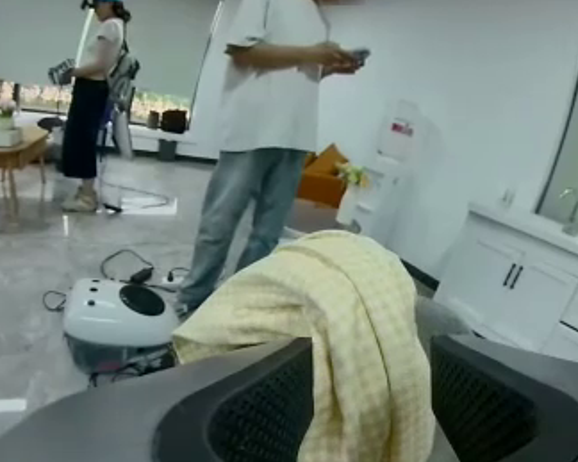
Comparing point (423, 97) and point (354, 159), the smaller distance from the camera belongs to point (423, 97).
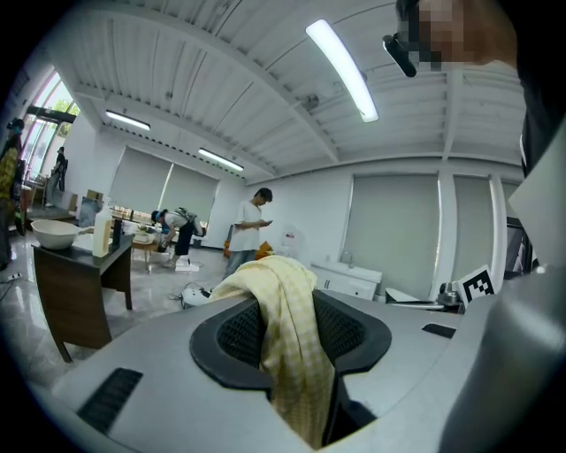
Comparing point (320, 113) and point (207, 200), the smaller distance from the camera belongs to point (320, 113).
